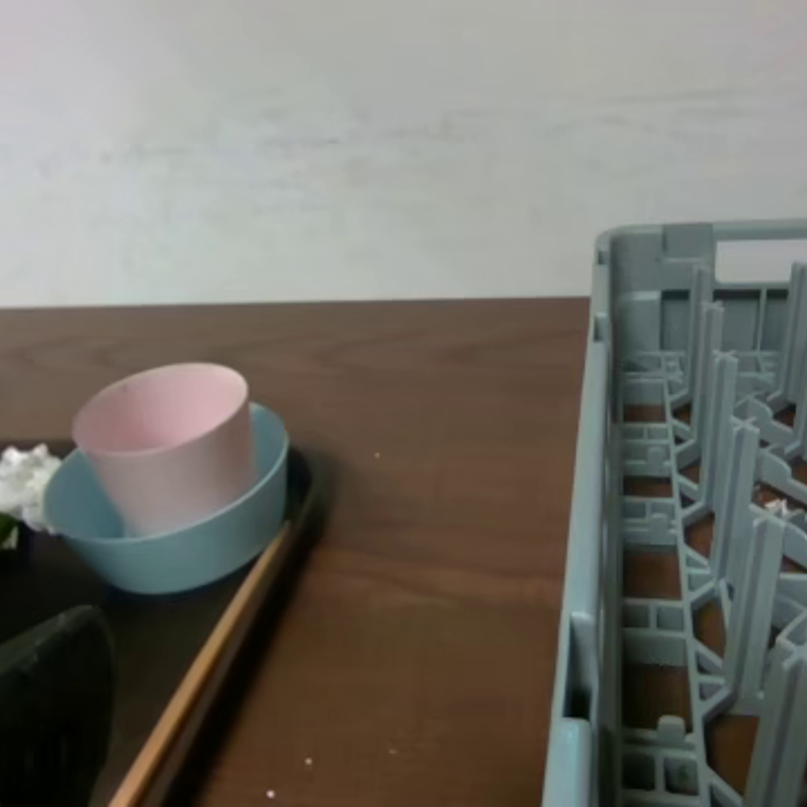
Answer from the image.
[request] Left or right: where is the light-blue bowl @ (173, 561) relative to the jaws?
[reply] left
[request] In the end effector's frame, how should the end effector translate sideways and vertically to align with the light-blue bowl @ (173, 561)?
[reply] 127 millimetres left, 127 millimetres down
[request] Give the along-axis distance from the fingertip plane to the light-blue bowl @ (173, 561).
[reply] ~190 millimetres
